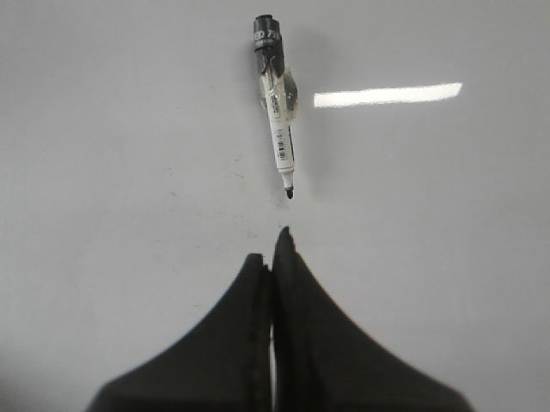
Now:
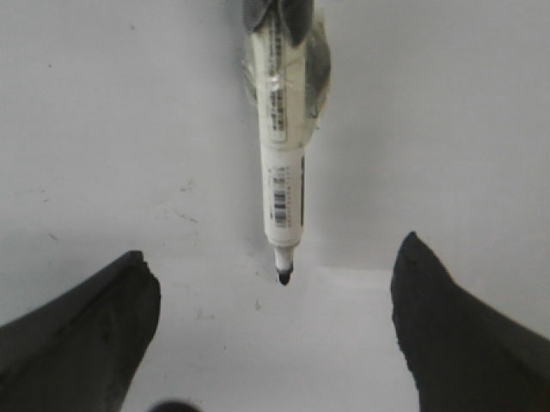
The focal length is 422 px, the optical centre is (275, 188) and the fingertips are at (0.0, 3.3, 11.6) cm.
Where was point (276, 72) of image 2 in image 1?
[272, 88]
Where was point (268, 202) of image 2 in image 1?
[276, 149]
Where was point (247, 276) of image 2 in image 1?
[272, 206]
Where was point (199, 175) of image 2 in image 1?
[243, 151]
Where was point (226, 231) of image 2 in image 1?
[259, 181]
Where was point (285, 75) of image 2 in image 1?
[276, 88]
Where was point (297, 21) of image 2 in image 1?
[278, 67]
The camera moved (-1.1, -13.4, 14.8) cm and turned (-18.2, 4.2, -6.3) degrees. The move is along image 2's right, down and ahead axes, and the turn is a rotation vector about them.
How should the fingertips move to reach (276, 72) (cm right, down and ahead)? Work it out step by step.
Same point in image 1: (272, 88)
Lens distortion: small
Without the rotation = (272, 88) rotated by (18.2, -4.2, 6.3) degrees = (259, -73)
Disparity in y = -73 − 72 = -145 px
Pixels from centre = -73 − 188 = -261 px
Depth = (focal length × move down − pixels from centre × move ahead) / disparity = (422 × (-13.4) − (-261) × 14.8) / (-145) = (-5654.8 − (-3862.8)) / (-145) = -1792 / (-145) = 12.4 cm
Right of the camera = (x − centre x) × depth / focal length = (276 − 275) × 12.4 / 422 = 0.0 cm
Down from the camera = (y − centre y) × depth / focal length = (72 − 188) × 12.4 / 422 = -3.4 cm
From the fingertips = (right, down, depth) − fingertips = (0.0, -3.4, 12.4) − (0.0, 3.3, 11.6) = (0.0, -6.7, 0.8) cm
Is that point where the fingertips would close? no
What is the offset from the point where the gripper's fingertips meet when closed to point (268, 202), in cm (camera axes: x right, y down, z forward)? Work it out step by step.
Same point in image 1: (276, 149)
Lens distortion: small
Without the rotation = (276, 149) rotated by (18.2, -4.2, 6.3) degrees = (256, 3)
Disparity in y = 3 − 202 = -199 px
Pixels from centre = 3 − 188 = -185 px
Depth = (focal length × move down − pixels from centre × move ahead) / disparity = (422 × (-13.4) − (-185) × 14.8) / (-199) = (-5654.8 − (-2738)) / (-199) = -2916.8 / (-199) = 14.7 cm
Right of the camera = (x − centre x) × depth / focal length = (268 − 275) × 14.7 / 422 = -0.2 cm
Down from the camera = (y − centre y) × depth / focal length = (202 − 188) × 14.7 / 422 = 0.5 cm
From the fingertips = (right, down, depth) − fingertips = (-0.2, 0.5, 14.7) − (0.0, 3.3, 11.6) = (-0.2, -2.8, 3.1) cm
Is that point where the fingertips would close? no
